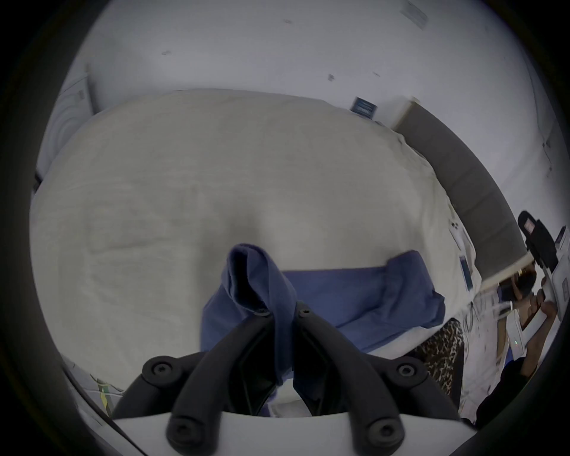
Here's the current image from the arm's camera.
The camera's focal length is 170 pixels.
Prompt: Is pixel (156, 207) more remote from the camera than pixel (366, 127)? (yes/no)
Response: No

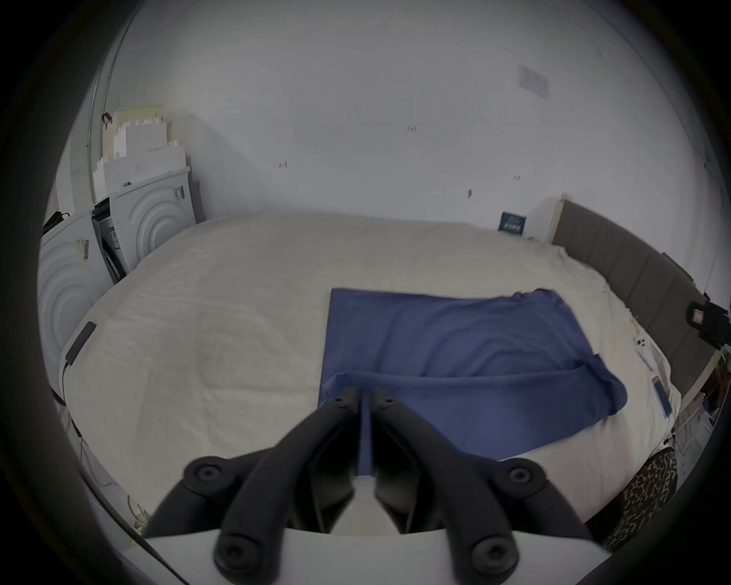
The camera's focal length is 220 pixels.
Prompt: Is pixel (417, 288) more remote from the camera than pixel (368, 186)? (yes/no)
Response: No

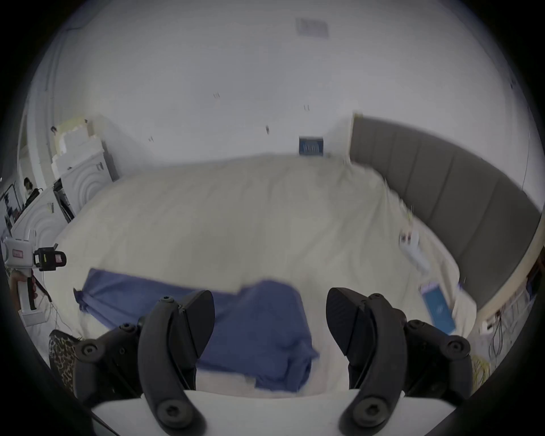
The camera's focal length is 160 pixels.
Prompt: Is pixel (339, 176) more remote from the camera than pixel (303, 98)? (yes/no)
Response: No

